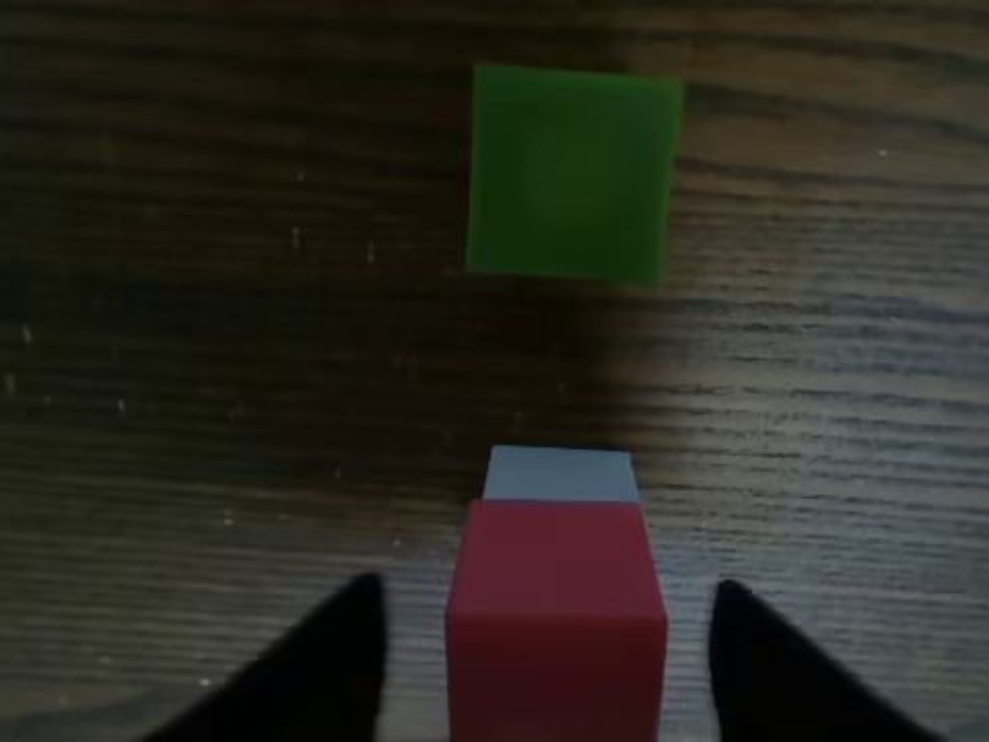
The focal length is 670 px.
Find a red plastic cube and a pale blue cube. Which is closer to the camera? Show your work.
Red plastic cube: pixel (555, 629), depth ≈ 7.7 cm
Pale blue cube: pixel (561, 477), depth ≈ 11.4 cm
Depths: 7.7 < 11.4
Closer to the camera: red plastic cube
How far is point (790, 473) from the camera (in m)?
0.13
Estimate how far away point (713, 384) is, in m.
0.12
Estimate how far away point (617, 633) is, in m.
0.08
